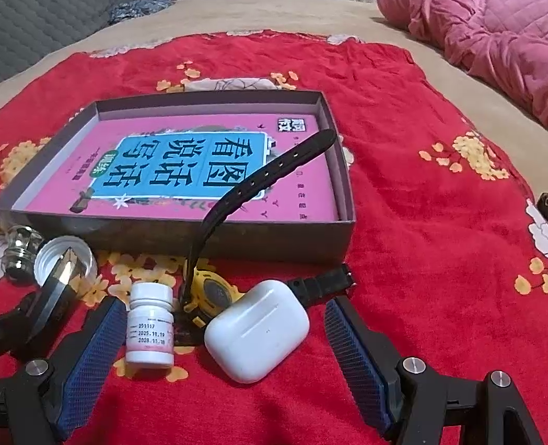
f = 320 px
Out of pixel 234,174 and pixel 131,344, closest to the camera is pixel 131,344.
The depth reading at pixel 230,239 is 21.0 cm.
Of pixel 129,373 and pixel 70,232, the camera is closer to pixel 129,373.
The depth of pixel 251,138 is 33.3 cm.
